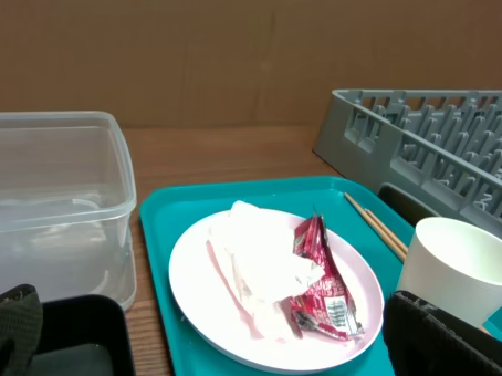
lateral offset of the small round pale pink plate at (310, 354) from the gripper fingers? 7.1 cm right
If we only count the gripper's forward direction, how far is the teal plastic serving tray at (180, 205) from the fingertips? 29.8 cm
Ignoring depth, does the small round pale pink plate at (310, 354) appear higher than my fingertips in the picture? no
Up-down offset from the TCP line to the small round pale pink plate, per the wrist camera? 16.2 cm down
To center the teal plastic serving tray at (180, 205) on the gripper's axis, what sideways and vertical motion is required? 4.0 cm left and 14.4 cm down
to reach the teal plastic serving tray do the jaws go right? no
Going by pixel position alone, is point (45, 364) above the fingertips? no
